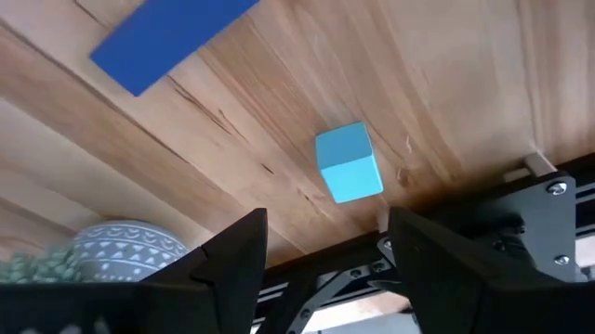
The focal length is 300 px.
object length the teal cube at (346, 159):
4.1 centimetres
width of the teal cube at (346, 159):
2.8 centimetres
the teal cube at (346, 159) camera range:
15.5 centimetres
